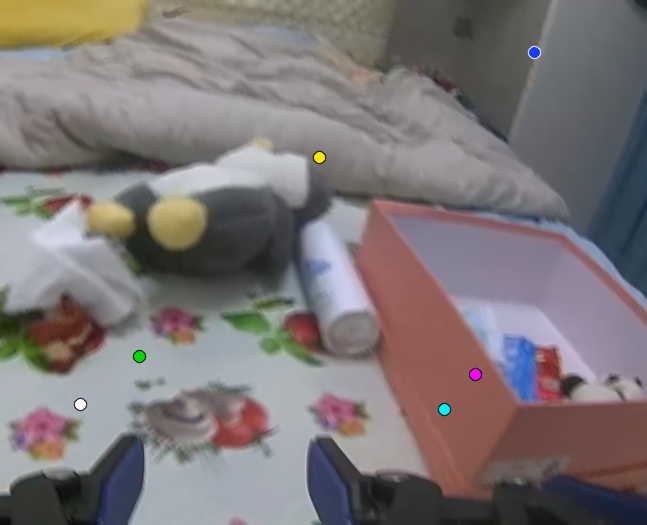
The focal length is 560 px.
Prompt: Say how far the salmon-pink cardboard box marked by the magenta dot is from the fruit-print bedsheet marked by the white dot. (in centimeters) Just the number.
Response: 31.4

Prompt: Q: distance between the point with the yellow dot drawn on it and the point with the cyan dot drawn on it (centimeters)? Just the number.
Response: 53.7

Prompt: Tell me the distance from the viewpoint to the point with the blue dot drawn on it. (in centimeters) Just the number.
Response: 198.2

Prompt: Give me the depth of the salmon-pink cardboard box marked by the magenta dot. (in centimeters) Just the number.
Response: 41.3

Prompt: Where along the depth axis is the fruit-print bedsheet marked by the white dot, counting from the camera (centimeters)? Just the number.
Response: 40.8

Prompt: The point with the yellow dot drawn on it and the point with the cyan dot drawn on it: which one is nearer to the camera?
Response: point with the cyan dot drawn on it

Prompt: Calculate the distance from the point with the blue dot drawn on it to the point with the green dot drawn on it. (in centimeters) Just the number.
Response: 203.5

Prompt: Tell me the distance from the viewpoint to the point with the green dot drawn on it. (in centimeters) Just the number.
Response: 47.8

